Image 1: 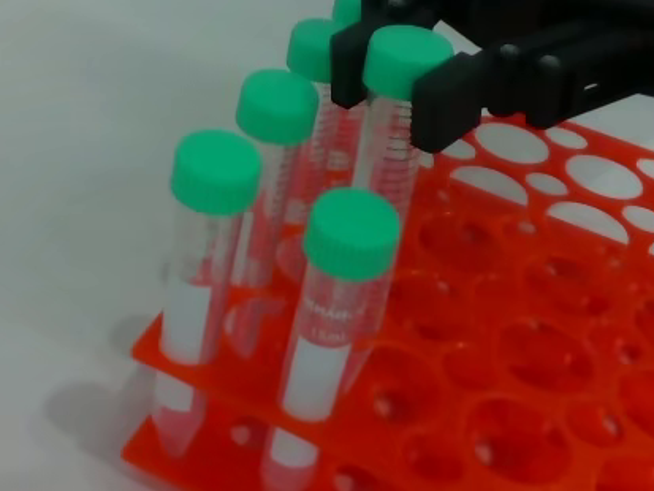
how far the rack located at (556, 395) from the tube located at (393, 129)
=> roughly 9.1 centimetres
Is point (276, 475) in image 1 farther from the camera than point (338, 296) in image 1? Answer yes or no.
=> yes
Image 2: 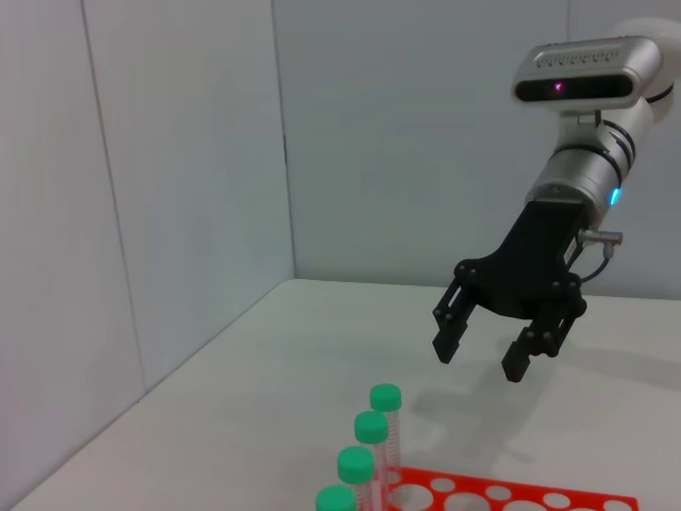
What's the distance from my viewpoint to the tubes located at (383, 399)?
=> roughly 41.6 centimetres
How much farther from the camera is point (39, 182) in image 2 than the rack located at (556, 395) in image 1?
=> 25.3 centimetres
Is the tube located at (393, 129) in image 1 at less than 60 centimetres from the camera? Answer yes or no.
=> yes
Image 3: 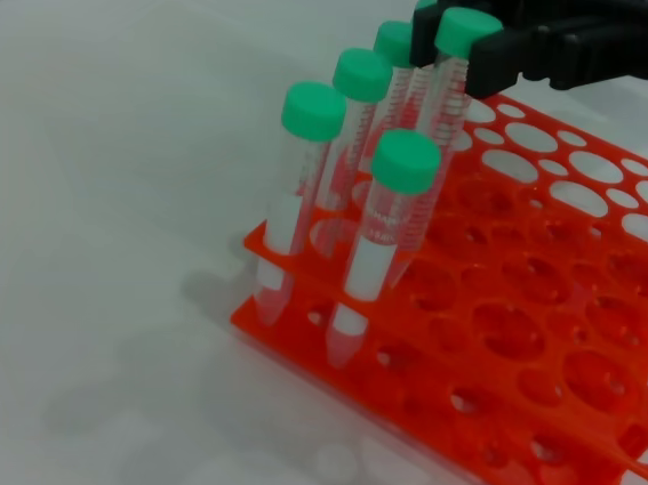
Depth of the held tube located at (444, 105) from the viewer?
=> roughly 26.4 centimetres
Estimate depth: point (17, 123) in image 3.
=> roughly 37.4 centimetres
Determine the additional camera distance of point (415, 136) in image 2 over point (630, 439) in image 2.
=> roughly 32.6 centimetres
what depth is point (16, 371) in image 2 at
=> roughly 52.5 centimetres
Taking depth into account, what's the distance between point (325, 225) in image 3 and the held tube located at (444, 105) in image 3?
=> roughly 6.5 centimetres
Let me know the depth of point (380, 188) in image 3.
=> roughly 22.2 centimetres
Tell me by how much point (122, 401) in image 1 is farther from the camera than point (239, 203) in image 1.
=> roughly 8.8 centimetres
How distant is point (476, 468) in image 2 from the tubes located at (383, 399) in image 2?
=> roughly 17.1 centimetres
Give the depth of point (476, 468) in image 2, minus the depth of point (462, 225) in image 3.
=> 23.4 centimetres
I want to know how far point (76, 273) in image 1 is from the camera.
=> roughly 35.2 centimetres
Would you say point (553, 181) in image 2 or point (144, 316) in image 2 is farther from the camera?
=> point (144, 316) in image 2
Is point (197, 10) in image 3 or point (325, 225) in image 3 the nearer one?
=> point (325, 225) in image 3
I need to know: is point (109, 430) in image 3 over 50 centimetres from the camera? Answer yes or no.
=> no
